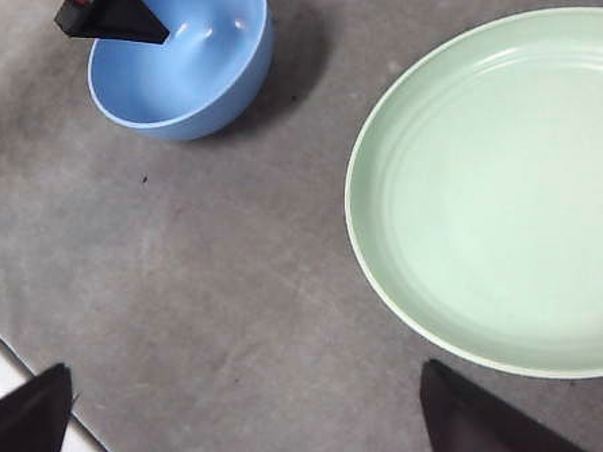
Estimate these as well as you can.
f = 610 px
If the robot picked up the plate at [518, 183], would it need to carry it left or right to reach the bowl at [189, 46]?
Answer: left
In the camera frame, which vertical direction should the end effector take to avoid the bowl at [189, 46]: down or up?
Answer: down
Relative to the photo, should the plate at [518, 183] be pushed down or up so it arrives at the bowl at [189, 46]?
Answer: up
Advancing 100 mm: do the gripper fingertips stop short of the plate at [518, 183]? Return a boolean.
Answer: true
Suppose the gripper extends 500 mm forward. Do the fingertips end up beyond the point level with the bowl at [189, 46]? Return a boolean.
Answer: true
